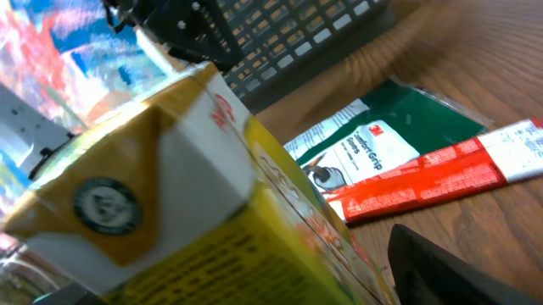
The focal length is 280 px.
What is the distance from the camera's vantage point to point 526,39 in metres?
0.21

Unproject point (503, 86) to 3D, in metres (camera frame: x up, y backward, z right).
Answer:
(0.044, -0.187, 0.161)

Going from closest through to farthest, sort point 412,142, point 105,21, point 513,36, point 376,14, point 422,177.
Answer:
point 422,177, point 412,142, point 513,36, point 376,14, point 105,21

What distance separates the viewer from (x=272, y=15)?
43.0 centimetres

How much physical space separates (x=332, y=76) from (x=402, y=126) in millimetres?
237

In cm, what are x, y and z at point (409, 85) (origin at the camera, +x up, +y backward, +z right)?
(6.2, -25.8, 13.2)

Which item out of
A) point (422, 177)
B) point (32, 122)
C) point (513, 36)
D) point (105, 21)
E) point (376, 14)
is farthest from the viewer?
point (105, 21)

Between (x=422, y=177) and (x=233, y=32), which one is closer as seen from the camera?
(x=422, y=177)

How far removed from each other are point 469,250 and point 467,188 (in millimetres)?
33

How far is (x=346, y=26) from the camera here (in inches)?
17.24

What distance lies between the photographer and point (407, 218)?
15.6 cm

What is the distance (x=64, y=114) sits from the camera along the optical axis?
1.04 m

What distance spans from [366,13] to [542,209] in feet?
1.29

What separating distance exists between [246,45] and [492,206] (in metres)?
0.41

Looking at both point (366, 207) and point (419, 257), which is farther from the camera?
point (366, 207)

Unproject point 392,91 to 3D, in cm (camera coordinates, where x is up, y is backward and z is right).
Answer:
(5.8, -26.5, 12.0)

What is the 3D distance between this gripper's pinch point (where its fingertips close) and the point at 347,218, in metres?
0.09

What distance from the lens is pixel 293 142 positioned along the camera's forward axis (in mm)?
306

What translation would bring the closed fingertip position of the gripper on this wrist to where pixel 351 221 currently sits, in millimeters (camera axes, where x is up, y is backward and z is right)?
(-9, -78, 52)

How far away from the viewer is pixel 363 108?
0.860 ft

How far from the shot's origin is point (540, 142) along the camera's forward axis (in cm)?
13.3

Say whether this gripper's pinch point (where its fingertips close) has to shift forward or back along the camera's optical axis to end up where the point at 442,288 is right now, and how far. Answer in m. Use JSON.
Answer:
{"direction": "back", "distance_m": 0.029}

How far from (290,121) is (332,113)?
0.266 feet

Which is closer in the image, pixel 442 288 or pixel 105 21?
pixel 442 288

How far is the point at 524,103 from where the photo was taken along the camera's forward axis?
0.543 ft

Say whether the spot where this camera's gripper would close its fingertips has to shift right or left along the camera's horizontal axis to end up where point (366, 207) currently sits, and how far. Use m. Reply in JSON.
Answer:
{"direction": "right", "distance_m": 0.059}

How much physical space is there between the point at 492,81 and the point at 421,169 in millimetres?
102
